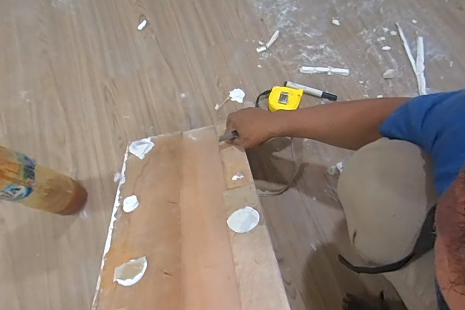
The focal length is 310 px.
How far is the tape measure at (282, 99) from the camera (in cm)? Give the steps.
Edges: (255, 99), (302, 98)
Actual span ≈ 12.1 cm
Apparent span = √((302 - 255)² + (99 - 98)²) = 47 px
Distance = focal length · actual span / apparent span = 310 · 12.1 / 47 = 79.8 cm
